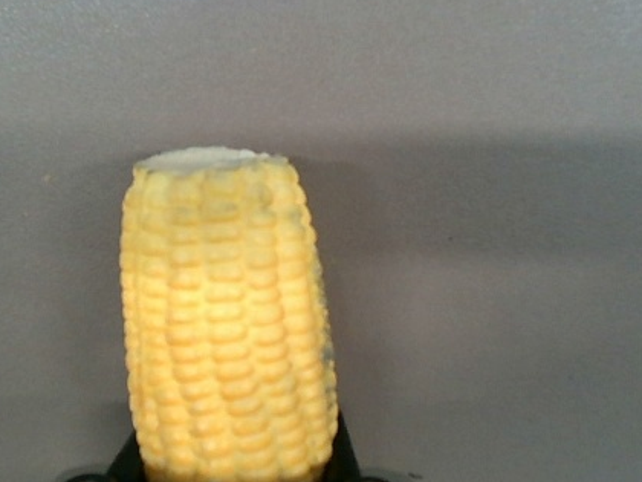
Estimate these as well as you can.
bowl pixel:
No bowl visible
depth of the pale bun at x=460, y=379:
Not visible
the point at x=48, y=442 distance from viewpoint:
0.16 m
